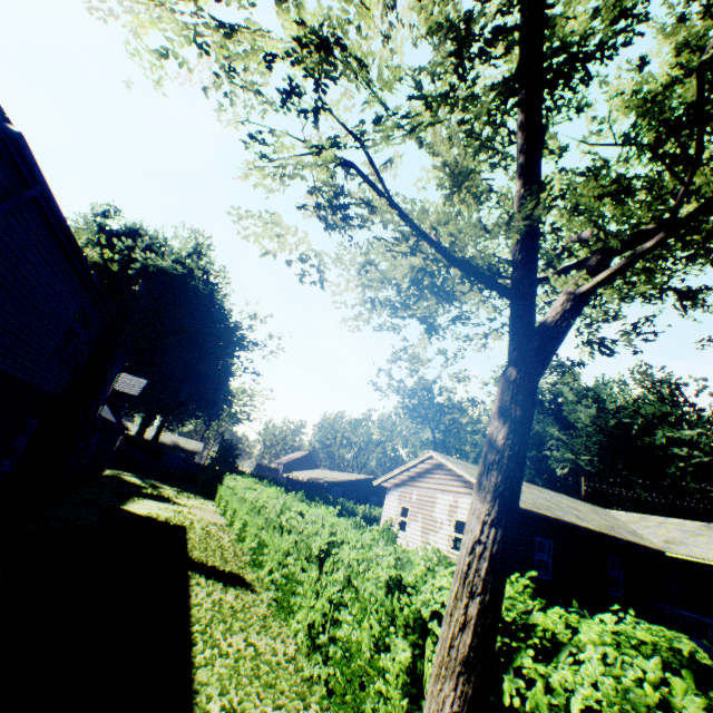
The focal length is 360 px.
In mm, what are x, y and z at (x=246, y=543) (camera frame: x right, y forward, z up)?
(-4319, 14031, -7344)

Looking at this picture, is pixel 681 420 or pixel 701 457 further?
pixel 681 420

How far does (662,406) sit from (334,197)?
74289 millimetres

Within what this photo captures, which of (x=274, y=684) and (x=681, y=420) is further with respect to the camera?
(x=681, y=420)

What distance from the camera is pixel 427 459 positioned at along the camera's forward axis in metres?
21.6

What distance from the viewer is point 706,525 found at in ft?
67.4

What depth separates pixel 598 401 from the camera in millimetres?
66125

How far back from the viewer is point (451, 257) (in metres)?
4.70

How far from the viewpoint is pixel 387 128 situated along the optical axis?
9.77 feet

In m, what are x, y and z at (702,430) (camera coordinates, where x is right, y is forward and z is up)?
(51.76, 53.34, -11.09)

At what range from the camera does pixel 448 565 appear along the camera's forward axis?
218 inches

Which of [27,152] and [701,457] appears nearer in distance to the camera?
[27,152]

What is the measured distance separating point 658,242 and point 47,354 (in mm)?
14412

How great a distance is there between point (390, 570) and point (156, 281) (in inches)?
1880

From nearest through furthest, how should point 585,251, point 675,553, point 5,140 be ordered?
1. point 5,140
2. point 585,251
3. point 675,553

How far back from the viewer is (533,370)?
4418 mm

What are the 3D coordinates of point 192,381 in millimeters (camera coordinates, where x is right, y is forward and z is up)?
(-28276, 61344, -4313)

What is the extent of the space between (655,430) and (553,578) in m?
56.1

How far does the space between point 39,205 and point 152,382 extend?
59.0 meters

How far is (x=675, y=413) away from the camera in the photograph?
56.2 metres

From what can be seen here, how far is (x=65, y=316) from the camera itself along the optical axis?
35.3 feet

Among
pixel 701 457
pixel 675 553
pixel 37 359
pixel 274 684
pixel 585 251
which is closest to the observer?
pixel 274 684

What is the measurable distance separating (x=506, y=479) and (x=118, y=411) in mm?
27103
